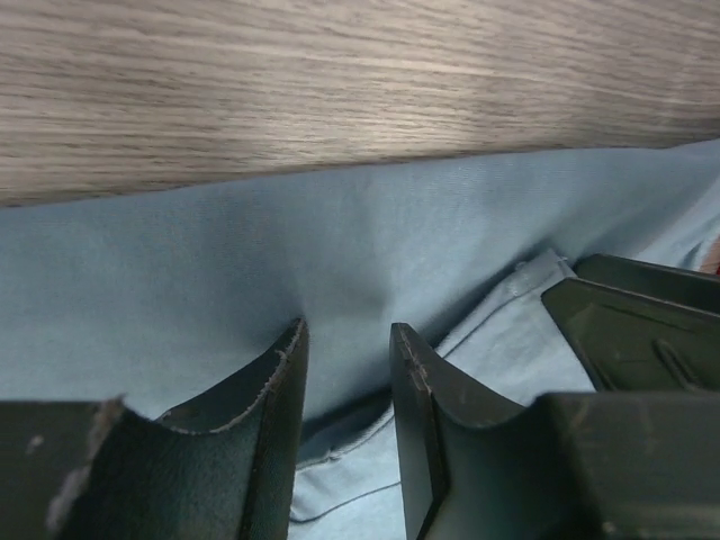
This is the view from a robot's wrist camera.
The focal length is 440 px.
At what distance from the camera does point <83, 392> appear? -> Close to 12.9 centimeters.
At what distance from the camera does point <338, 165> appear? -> Close to 13.2 centimeters.
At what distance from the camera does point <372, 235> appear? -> Close to 14.4 centimeters.
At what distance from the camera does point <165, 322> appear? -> Close to 12.9 centimeters.
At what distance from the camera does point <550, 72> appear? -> Close to 15.0 centimeters.
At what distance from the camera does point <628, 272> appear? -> Close to 17.5 centimeters.
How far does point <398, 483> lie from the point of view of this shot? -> Around 21.2 centimeters.
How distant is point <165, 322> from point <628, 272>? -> Close to 17.1 centimeters.
